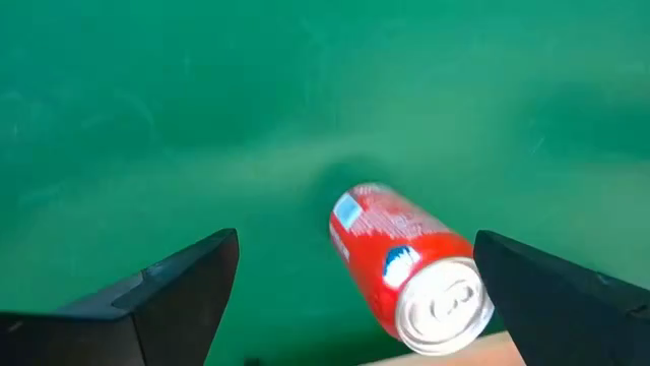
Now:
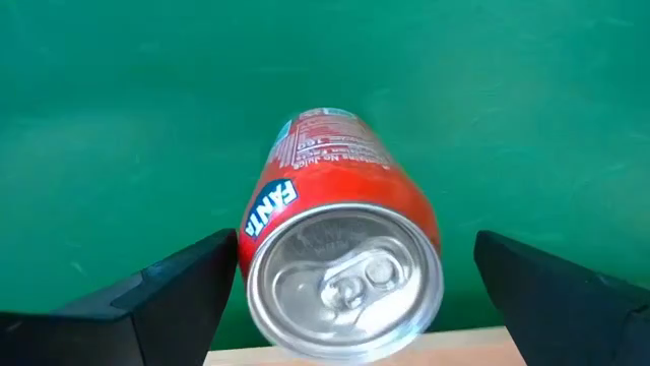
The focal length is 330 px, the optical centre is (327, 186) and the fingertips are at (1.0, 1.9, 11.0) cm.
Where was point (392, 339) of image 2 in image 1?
[468, 334]
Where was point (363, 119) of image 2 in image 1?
[397, 194]
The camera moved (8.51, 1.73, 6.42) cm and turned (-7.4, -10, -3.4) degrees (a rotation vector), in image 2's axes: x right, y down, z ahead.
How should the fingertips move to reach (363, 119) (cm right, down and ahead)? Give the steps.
Match in image 1: (397, 194)
Lens distortion: small
With the camera's turn undone = (397, 194) rotated by (7.4, 10, 3.4) degrees = (461, 157)
Shift in x = 461 − 363 = 98 px
Pixels from centre = 461 − 327 = 134 px
Depth = (focal length × move right − pixels from centre × move ahead) / shift = (330 × 8.51 − 134 × 6.42) / 98 = (2808.3 − 860.28) / 98 = 1948.02 / 98 = 19.9 cm
Right of the camera = (x − centre x) × depth / focal length = (363 − 327) × 19.9 / 330 = 2.2 cm
Down from the camera = (y − centre y) × depth / focal length = (119 − 186) × 19.9 / 330 = -4.0 cm
Offset = (right, down, depth) − fingertips = (2.2, -4.0, 19.9) − (1.0, 1.9, 11.0) = (1.2, -5.9, 8.9) cm
Between the fingers? no
